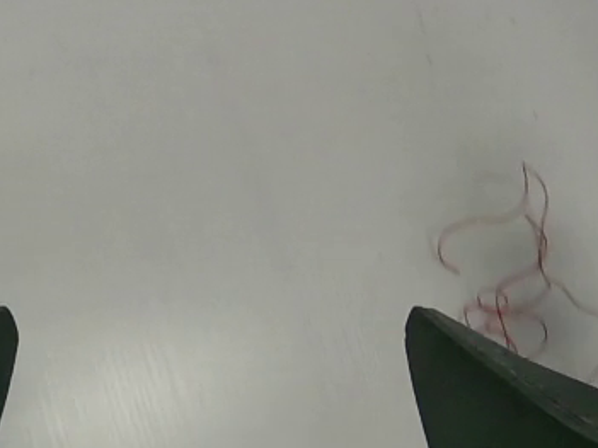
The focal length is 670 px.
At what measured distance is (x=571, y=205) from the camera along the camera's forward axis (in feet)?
2.177

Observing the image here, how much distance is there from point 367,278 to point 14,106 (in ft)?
0.917

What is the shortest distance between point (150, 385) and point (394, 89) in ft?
1.079

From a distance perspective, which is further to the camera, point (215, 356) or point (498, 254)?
point (498, 254)

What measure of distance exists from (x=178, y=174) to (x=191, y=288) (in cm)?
8.0

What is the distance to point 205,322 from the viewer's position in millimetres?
435

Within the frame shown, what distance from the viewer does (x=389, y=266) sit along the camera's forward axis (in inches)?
20.80

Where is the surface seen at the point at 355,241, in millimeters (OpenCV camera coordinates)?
(41, 13, 518)

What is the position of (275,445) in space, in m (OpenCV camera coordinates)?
(-0.016, 0.146, 0.438)

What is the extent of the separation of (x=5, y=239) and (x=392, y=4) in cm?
40.3

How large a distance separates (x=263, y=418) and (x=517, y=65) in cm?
44.0

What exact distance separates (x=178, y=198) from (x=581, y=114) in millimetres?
460

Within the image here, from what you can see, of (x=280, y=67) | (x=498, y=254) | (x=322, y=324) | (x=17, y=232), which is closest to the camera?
(x=17, y=232)

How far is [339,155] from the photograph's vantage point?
1.752ft

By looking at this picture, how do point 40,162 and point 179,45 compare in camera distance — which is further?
point 179,45

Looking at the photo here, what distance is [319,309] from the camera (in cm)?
48.5

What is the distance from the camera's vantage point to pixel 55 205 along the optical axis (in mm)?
404

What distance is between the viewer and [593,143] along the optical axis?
71.0cm

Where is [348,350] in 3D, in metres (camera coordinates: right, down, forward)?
(0.035, 0.091, 0.488)

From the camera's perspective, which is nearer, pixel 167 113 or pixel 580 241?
pixel 167 113

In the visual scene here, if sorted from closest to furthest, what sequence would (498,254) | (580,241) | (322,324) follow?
(322,324) → (498,254) → (580,241)

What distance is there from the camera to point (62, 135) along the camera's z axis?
419mm

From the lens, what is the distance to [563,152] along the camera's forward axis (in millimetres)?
681
